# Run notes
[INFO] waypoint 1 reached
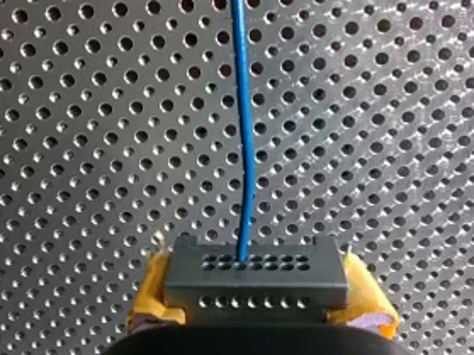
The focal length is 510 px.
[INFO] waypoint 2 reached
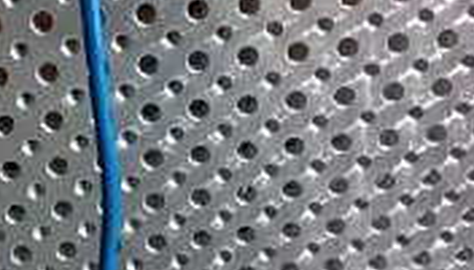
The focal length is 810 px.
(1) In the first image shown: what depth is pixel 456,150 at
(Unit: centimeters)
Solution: 35.6
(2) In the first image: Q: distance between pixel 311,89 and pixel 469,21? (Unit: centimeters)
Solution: 10.5
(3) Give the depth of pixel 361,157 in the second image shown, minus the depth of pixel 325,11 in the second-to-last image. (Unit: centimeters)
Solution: 4.8
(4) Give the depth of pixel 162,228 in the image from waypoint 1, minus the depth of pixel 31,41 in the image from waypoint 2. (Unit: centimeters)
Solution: 6.2
